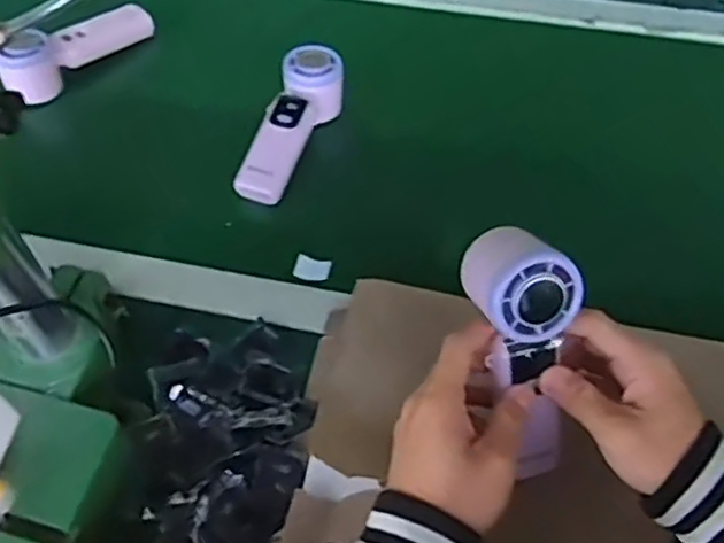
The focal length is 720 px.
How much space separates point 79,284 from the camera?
531 millimetres

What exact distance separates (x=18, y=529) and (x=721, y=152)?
90.7cm

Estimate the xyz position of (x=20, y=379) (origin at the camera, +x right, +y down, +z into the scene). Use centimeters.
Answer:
(-23.4, 7.4, 49.3)

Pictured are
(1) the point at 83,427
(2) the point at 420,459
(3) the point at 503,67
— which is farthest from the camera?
(3) the point at 503,67

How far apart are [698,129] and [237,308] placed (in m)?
0.656

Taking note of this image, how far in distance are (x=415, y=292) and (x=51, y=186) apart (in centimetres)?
38.4

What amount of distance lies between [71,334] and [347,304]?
20.5 centimetres

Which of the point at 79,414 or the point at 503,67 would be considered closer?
the point at 79,414

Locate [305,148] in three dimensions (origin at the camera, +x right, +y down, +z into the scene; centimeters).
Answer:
(-5.3, -11.4, 66.8)

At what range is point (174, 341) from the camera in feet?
1.860

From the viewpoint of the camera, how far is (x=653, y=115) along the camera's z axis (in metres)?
0.904

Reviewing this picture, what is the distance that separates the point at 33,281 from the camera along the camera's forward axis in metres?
0.454

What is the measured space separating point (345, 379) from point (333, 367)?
0.60 inches

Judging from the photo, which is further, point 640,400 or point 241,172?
point 241,172

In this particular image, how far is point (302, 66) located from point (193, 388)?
31.8 cm

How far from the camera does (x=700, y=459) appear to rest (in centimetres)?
42.2

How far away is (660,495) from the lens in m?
0.424

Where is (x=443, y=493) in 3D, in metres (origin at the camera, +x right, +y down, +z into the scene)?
(0.044, 0.121, 0.396)

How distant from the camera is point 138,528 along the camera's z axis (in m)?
0.470

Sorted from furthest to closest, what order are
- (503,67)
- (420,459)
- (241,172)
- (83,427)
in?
(503,67) > (241,172) > (83,427) > (420,459)

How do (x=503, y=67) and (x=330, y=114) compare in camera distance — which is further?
(x=503, y=67)

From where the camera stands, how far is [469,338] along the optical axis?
433 millimetres

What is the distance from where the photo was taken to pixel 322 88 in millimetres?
679
